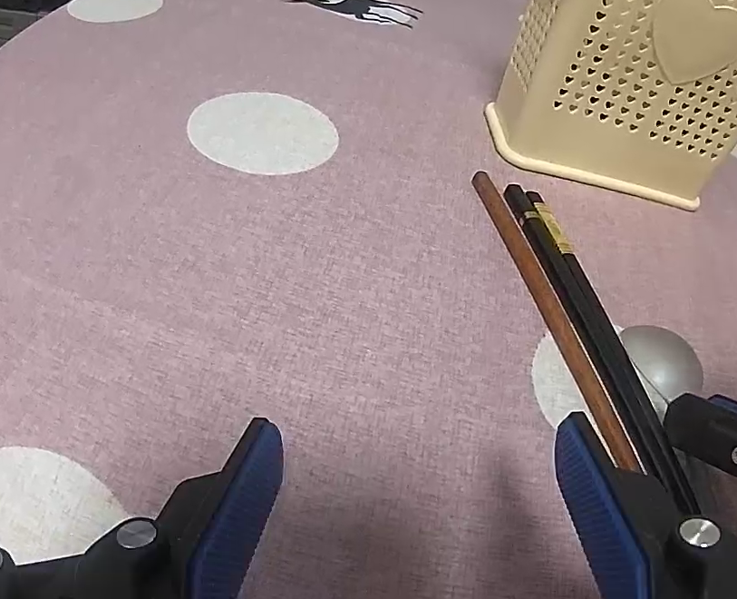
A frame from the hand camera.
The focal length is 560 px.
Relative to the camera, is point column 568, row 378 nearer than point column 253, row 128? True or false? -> true
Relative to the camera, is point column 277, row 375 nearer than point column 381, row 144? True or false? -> true
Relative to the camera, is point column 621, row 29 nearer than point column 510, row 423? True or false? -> false
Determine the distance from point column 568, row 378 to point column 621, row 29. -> 15.7 cm
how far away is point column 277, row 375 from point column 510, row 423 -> 7.3 cm
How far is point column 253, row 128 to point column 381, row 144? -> 6.1 cm
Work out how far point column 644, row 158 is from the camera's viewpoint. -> 26.3 cm
